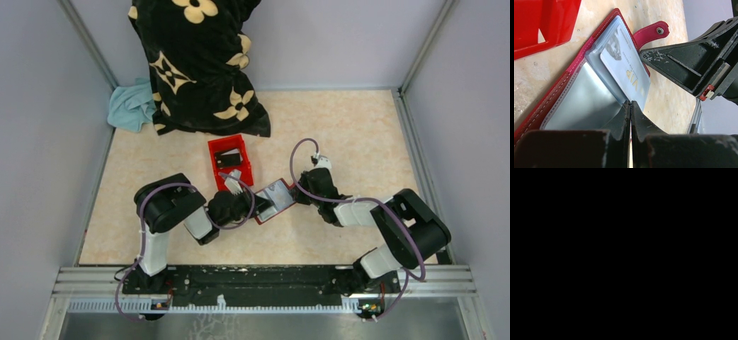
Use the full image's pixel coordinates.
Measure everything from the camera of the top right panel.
How far ahead of the fingertips is the credit card at 625,70, measured along the gripper's pointing direction in cm?
Answer:
2.5
Is the card holder at 577,101 sitting left or right of the fingertips?
Answer:
left
how much to nudge the hand left or right for the credit card at 625,70
Give it in cm. Count left as positive.
Answer:
+0.5
What is the distance between the camera and the card holder at 577,101 in cm?
Answer:
11.1
